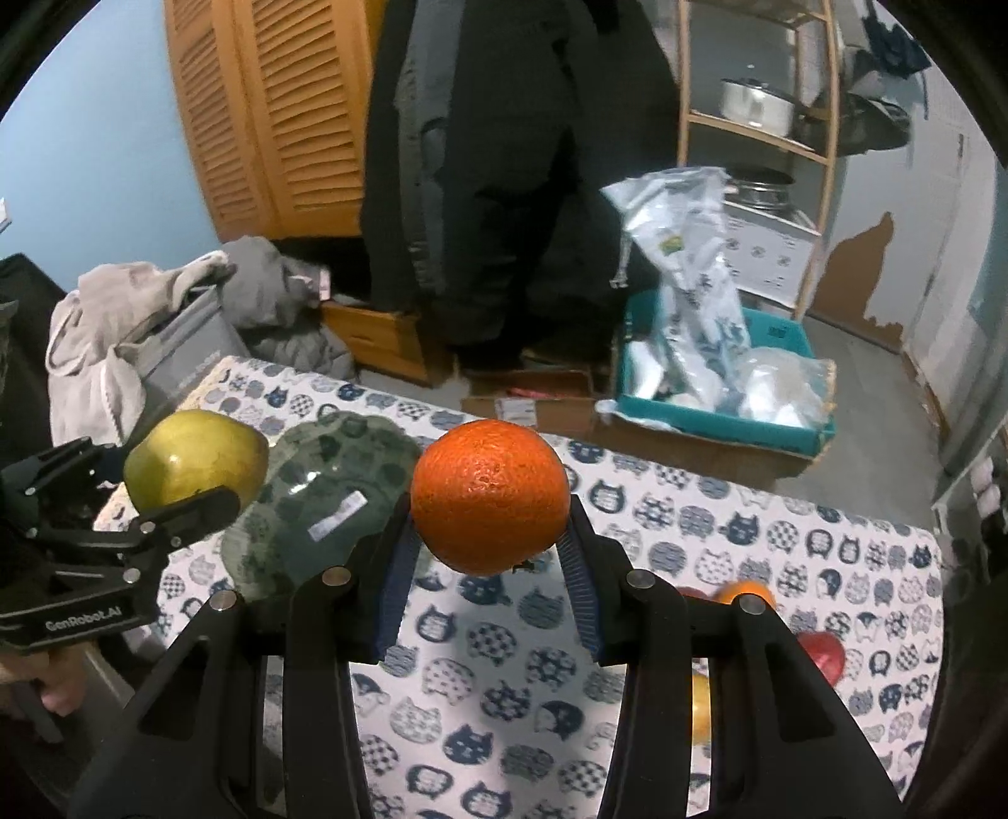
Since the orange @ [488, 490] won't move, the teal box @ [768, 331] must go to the left in the image to meet it.
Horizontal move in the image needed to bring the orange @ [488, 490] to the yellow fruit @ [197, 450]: left.
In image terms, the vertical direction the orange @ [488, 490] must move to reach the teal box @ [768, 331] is up.
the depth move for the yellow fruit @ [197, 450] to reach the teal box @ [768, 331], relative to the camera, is farther
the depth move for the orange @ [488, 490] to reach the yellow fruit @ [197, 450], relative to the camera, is farther
